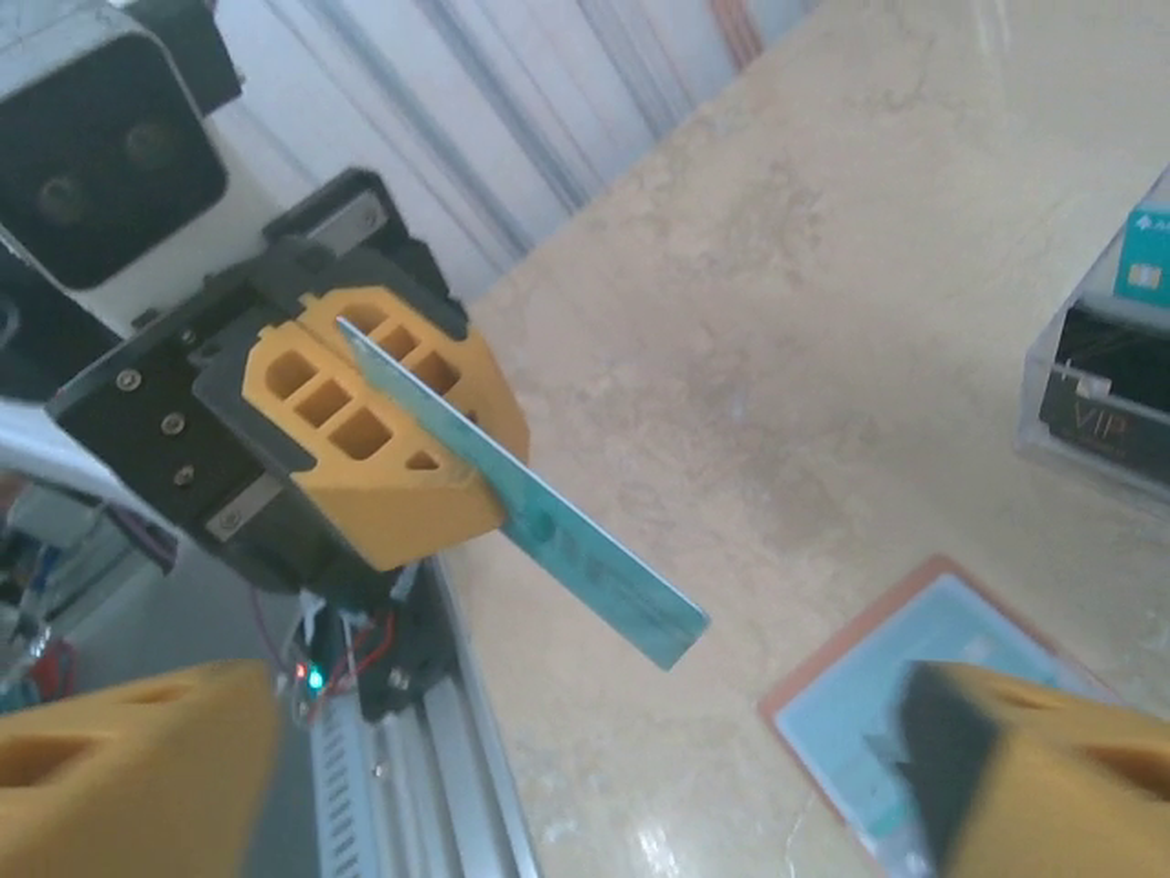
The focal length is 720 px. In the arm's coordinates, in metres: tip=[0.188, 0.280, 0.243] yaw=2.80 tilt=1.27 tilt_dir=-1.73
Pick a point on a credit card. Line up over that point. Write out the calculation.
Credit card: pixel (551, 538)
Spot straight below the gripper: below the image
Error right in the image ≈ -0.019 m
Error up in the image ≈ 0.041 m
Image right, in the arm's axes = (cos(yaw), sin(yaw)) = (cos(2.80), sin(2.80)) = (-0.942, 0.335)
Image up, in the arm's axes = (-sin(yaw), cos(yaw)) = (-0.335, -0.942)
Move = error right * image right + error up * image up = -0.019 * (-0.942, 0.335) + 0.041 * (-0.335, -0.942) = (0.004, -0.045) m
Goal = tip + move = (0.188, 0.280) + (0.004, -0.045) = (0.192, 0.235) m
Length of the move = sqrt(0.004^2 + (-0.045)^2) = 0.045 m
Lined up to begin with (within 0.02 m)? 0.045 >= 0.02, so no
